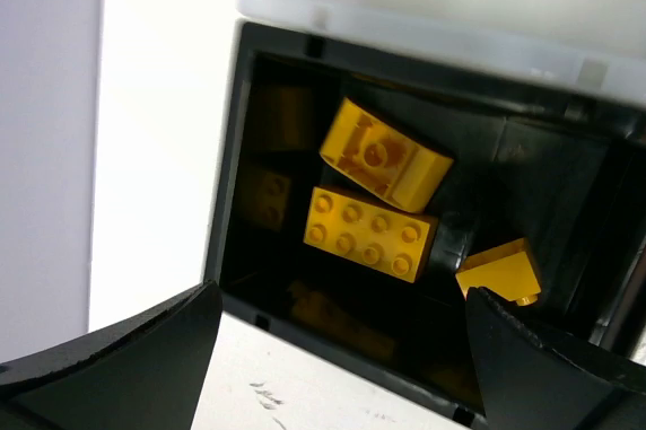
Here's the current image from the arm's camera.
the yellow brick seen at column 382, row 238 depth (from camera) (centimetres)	21.9
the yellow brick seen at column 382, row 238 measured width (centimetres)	3.1
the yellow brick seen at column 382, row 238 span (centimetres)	6.5
